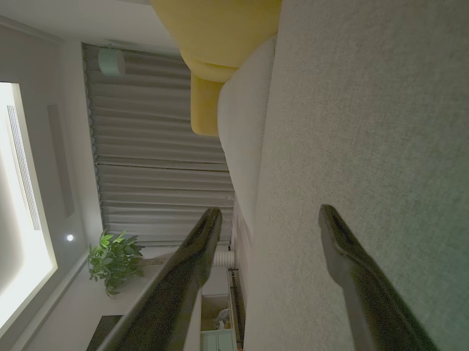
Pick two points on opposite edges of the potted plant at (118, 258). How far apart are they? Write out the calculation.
Actual size ≈ 69.7 cm
Edges: (99, 239), (135, 275)
Apparent size = √((135 - 99)² + (275 - 239)²) = 51 px
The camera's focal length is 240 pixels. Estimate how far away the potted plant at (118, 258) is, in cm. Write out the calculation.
Depth = focal length · actual size / apparent size = 240 · 69.7 / 51 = 328.0 cm
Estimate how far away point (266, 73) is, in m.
0.58
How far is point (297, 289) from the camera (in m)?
0.23
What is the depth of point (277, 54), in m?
0.34
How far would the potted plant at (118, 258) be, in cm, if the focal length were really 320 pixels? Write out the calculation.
Depth = focal length · actual size / apparent size = 320 · 69.7 / 51 = 437.3 cm
